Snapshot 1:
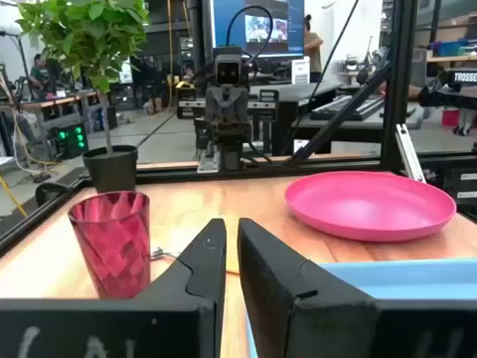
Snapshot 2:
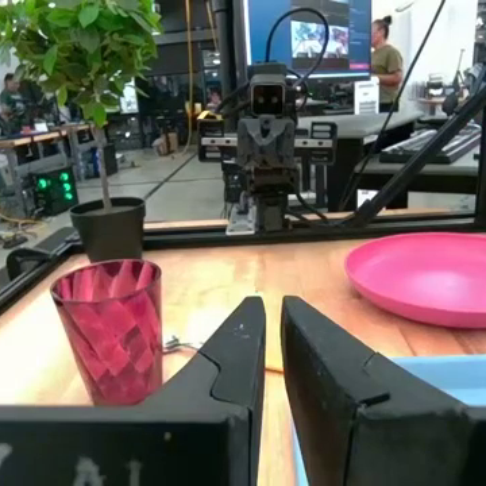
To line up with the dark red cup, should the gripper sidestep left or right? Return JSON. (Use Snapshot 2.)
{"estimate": "left"}
